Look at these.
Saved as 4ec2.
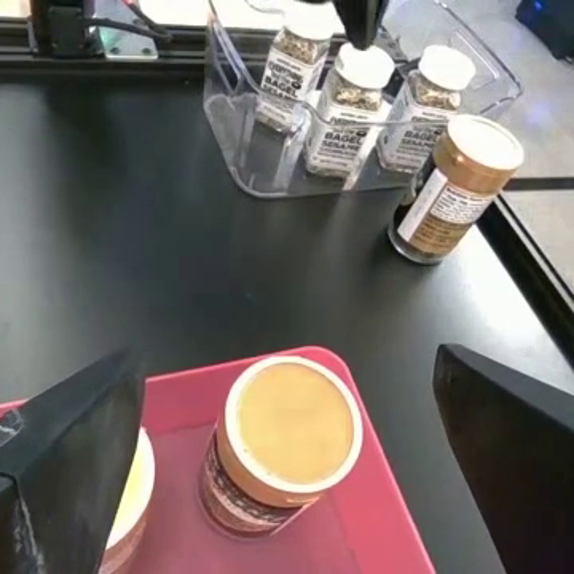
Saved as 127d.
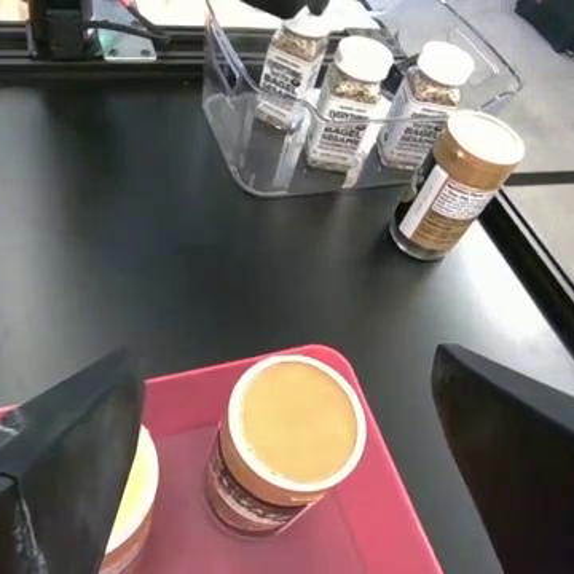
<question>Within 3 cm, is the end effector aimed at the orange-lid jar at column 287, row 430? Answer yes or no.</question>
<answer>No.</answer>
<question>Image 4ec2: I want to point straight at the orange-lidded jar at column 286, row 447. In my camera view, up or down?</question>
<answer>Down.</answer>
